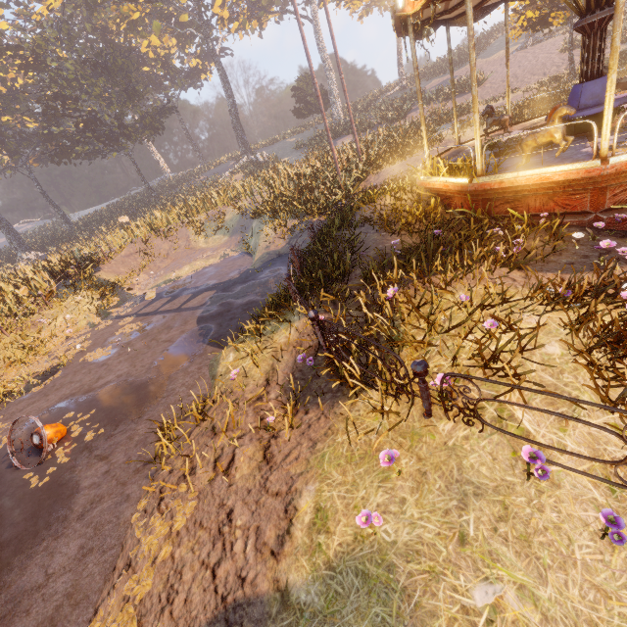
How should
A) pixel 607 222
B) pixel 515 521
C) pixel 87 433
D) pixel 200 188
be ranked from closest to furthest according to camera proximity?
1. pixel 515 521
2. pixel 607 222
3. pixel 87 433
4. pixel 200 188

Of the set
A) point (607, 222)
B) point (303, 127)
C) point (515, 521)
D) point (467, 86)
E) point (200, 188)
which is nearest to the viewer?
point (515, 521)

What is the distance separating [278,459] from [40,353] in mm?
12330

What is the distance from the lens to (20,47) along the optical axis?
102 ft

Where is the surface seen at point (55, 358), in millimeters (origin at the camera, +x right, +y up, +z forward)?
(-9026, -1559, 10961)

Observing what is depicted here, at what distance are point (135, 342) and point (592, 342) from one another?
10747 mm

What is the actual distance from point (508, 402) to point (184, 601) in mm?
3624

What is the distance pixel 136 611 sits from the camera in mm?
3199

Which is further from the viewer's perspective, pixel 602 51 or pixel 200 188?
pixel 200 188

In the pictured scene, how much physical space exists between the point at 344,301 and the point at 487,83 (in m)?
29.3

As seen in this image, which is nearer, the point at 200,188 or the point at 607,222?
the point at 607,222

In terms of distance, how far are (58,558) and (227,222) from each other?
16649mm

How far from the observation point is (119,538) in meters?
4.10

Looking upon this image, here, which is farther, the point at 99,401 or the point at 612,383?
the point at 99,401

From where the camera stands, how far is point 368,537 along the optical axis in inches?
108

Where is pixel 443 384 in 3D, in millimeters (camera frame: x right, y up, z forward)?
(1323, -724, 3195)

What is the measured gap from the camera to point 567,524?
235 centimetres

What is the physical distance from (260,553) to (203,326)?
687 cm

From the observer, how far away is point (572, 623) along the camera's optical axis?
196 cm

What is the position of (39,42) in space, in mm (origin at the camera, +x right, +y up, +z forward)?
(-26790, 26502, 30672)

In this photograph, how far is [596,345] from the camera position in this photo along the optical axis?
10.3 ft

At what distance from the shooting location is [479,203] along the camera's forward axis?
274 inches

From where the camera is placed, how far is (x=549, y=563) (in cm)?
221
